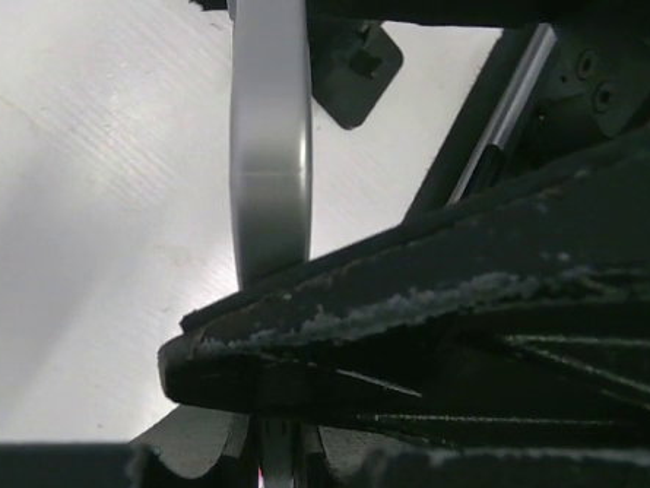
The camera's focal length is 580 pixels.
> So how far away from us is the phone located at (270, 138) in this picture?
about 6.0 centimetres
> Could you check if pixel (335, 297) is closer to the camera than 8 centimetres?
yes
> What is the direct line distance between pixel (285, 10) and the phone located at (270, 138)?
about 2.1 centimetres
